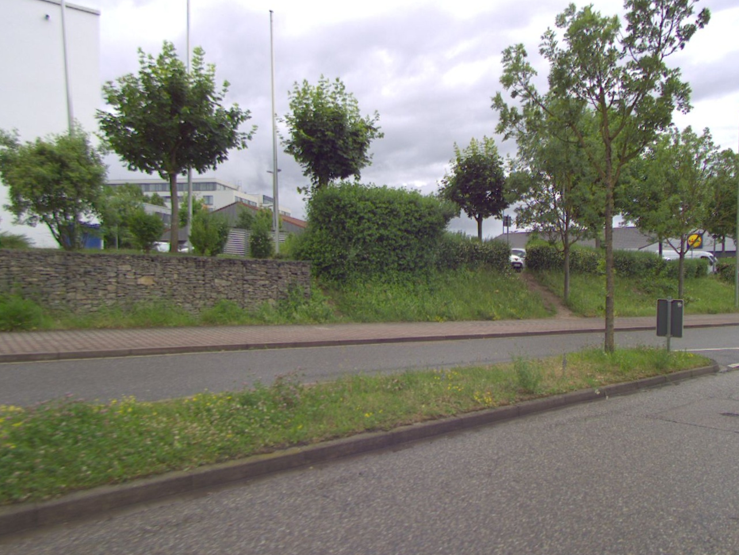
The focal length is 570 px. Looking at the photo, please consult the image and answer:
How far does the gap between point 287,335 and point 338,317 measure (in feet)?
12.0

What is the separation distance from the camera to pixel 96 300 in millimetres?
12727

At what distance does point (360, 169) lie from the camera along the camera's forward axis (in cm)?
1862

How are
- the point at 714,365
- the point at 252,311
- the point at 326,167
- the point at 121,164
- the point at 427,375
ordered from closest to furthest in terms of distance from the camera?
the point at 427,375
the point at 714,365
the point at 252,311
the point at 121,164
the point at 326,167

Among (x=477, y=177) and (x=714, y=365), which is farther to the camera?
(x=477, y=177)

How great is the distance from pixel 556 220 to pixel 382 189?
374 inches

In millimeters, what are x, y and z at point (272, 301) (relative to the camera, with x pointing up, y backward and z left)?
(-617, -15273, 2567)

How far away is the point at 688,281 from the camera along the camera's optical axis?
33.0 metres

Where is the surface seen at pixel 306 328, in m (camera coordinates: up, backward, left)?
(-1.13, -13.25, 1.44)

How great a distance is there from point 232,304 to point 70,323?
3533 mm

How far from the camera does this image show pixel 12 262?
469 inches

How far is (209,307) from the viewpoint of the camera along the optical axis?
45.8 ft

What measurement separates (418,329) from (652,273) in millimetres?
20008

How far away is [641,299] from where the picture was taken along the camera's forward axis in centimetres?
2672

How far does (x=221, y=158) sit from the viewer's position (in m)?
16.7

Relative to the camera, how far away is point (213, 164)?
16.9 meters

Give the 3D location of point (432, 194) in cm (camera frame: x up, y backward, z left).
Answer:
(282, -2013, -225)

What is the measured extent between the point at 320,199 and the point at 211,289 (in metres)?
5.03

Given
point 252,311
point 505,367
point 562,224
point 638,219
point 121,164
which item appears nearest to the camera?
point 505,367

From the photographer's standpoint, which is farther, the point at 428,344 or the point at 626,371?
the point at 428,344

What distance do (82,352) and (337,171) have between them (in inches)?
433

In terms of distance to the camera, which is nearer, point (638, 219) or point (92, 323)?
point (92, 323)

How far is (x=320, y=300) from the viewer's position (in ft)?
52.0
